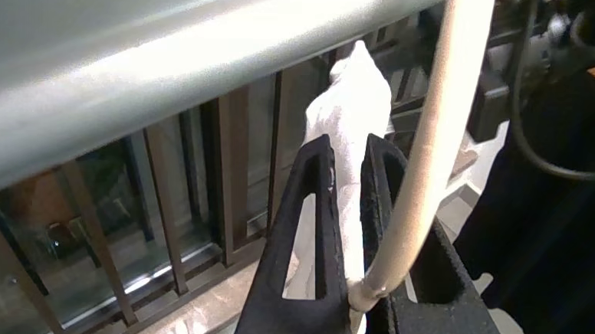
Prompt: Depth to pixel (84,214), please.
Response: 82.0 centimetres.

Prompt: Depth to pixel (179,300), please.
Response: 113.3 centimetres.

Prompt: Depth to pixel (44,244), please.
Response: 81.9 centimetres.

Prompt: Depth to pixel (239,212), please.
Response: 109.4 centimetres.

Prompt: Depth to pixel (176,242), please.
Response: 103.7 centimetres.

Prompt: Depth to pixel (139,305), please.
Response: 108.9 centimetres.

